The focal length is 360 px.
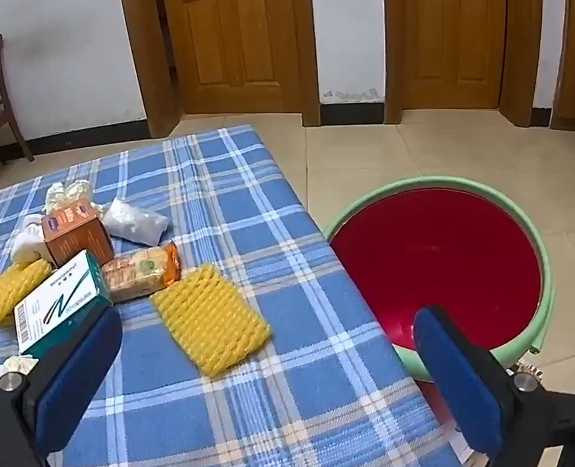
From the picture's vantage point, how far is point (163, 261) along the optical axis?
26.6 cm

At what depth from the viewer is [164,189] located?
0.393 metres

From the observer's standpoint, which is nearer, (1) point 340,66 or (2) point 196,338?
(2) point 196,338

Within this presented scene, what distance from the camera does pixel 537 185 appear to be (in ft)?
4.234

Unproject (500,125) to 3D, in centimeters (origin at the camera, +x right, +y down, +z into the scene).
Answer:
(129.4, -61.5, 178.5)

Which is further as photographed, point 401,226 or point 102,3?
point 102,3

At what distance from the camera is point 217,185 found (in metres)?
0.388

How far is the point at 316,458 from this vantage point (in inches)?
6.42

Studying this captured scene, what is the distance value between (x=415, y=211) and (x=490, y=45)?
205.5 centimetres

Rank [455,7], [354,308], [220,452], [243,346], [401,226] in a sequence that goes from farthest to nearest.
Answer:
[455,7]
[401,226]
[354,308]
[243,346]
[220,452]

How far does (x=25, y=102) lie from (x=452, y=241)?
2.483m

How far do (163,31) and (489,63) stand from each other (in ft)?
6.844

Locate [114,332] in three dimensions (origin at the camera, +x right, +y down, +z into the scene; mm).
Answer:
(-54, 32, 101)

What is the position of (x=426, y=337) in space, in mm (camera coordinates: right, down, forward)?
(44, 33, 103)

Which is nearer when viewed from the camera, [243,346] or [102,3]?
[243,346]

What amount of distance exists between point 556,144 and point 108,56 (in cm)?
262.0

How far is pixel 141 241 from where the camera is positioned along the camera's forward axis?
309 millimetres

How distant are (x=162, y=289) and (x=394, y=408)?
0.189m

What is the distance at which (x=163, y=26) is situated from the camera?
1.846 meters

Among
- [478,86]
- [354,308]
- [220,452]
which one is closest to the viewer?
[220,452]

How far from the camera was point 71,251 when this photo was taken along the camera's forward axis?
0.793 feet

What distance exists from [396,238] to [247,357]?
28.2 centimetres

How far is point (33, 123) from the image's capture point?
185.1 centimetres
